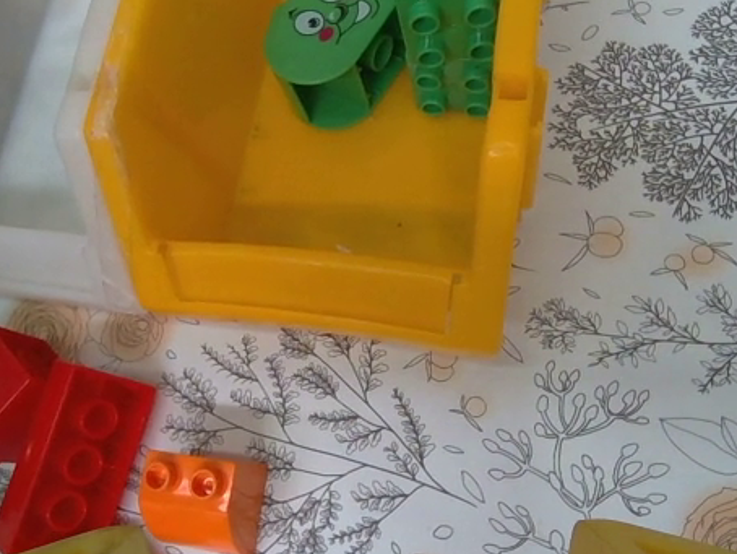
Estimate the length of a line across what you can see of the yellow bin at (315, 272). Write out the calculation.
True size ≈ 12.3 cm
Edge pixels: (95, 90), (539, 139)
Apparent size = √((539 − 95)² + (139 − 90)²) = 447 px
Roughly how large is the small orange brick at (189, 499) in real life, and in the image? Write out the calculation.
True size ≈ 4.0 cm
Edge pixels: (140, 493), (260, 510)
Apparent size = √((260 − 140)² + (510 − 493)²) = 121 px
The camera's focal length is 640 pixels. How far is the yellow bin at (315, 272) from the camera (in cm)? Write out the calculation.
Depth = focal length × true size ÷ apparent size = 640 × 12.3 ÷ 447 = 17.6 cm
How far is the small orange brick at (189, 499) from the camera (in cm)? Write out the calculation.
Depth = focal length × true size ÷ apparent size = 640 × 4.0 ÷ 121 = 21.2 cm
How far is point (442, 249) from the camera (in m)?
0.224
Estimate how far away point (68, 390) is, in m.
0.209
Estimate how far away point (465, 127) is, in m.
0.234
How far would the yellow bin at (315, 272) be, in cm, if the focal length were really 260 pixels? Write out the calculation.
Depth = focal length × true size ÷ apparent size = 260 × 12.3 ÷ 447 = 7.2 cm
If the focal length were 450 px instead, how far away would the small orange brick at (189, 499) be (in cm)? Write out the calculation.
Depth = focal length × true size ÷ apparent size = 450 × 4.0 ÷ 121 = 14.9 cm
